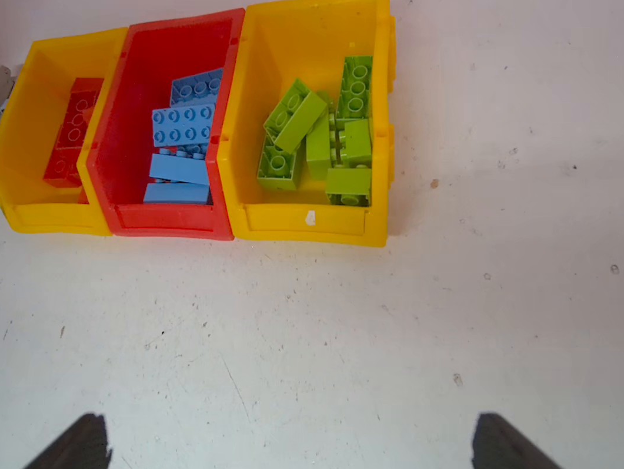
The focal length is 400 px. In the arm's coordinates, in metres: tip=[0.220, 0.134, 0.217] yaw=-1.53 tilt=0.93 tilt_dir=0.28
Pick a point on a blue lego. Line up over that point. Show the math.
Blue lego: at (164, 192)
Going straight down, the gripper lands at: (373, 413)
Offset right in the picture ≈ -0.160 m
Offset up in the picture ≈ 0.165 m
Picture right, in the arm's axes = (cos(yaw), sin(yaw)) = (cos(-1.53), sin(-1.53)) = (0.041, -0.999)
Picture up, in the arm's axes = (-sin(yaw), cos(yaw)) = (0.999, 0.041)
Move = offset right × picture right + offset up × picture up = -0.160 × (0.041, -0.999) + 0.165 × (0.999, 0.041) = (0.158, 0.167) m
New position = tip + move = (0.220, 0.134) + (0.158, 0.167) = (0.378, 0.301) m
Distance to move = √(0.158² + 0.167²) = 0.230 m
Lined up before moving (within 0.02 m)? 0.230 ≥ 0.02, so no
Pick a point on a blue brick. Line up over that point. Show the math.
Blue brick: at (180, 126)
Going straight down, the gripper lands at: (373, 413)
Offset right in the picture ≈ -0.144 m
Offset up in the picture ≈ 0.219 m
Picture right, in the arm's axes = (cos(yaw), sin(yaw)) = (cos(-1.53), sin(-1.53)) = (0.041, -0.999)
Picture up, in the arm's axes = (-sin(yaw), cos(yaw)) = (0.999, 0.041)
Move = offset right × picture right + offset up × picture up = -0.144 × (0.041, -0.999) + 0.219 × (0.999, 0.041) = (0.213, 0.153) m
New position = tip + move = (0.220, 0.134) + (0.213, 0.153) = (0.433, 0.287) m
Distance to move = √(0.213² + 0.153²) = 0.262 m
Lined up before moving (within 0.02 m)? 0.262 ≥ 0.02, so no
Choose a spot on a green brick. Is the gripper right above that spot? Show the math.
Green brick: at (293, 116)
Going straight down, the gripper lands at: (373, 413)
Offset right in the picture ≈ -0.039 m
Offset up in the picture ≈ 0.206 m
Picture right, in the arm's axes = (cos(yaw), sin(yaw)) = (cos(-1.53), sin(-1.53)) = (0.041, -0.999)
Picture up, in the arm's axes = (-sin(yaw), cos(yaw)) = (0.999, 0.041)
Move = offset right × picture right + offset up × picture up = -0.039 × (0.041, -0.999) + 0.206 × (0.999, 0.041) = (0.204, 0.047) m
New position = tip + move = (0.220, 0.134) + (0.204, 0.047) = (0.424, 0.181) m
Distance to move = √(0.204² + 0.047²) = 0.209 m
Lined up (within 0.02 m)? 0.209 ≥ 0.02, so no
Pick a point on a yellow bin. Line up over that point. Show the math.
Yellow bin: at (302, 36)
Going straight down, the gripper lands at: (373, 413)
Offset right in the picture ≈ -0.028 m
Offset up in the picture ≈ 0.279 m
Picture right, in the arm's axes = (cos(yaw), sin(yaw)) = (cos(-1.53), sin(-1.53)) = (0.041, -0.999)
Picture up, in the arm's axes = (-sin(yaw), cos(yaw)) = (0.999, 0.041)
Move = offset right × picture right + offset up × picture up = -0.028 × (0.041, -0.999) + 0.279 × (0.999, 0.041) = (0.278, 0.039) m
New position = tip + move = (0.220, 0.134) + (0.278, 0.039) = (0.498, 0.173) m
Distance to move = √(0.278² + 0.039²) = 0.281 m
Lined up before moving (within 0.02 m)? 0.281 ≥ 0.02, so no
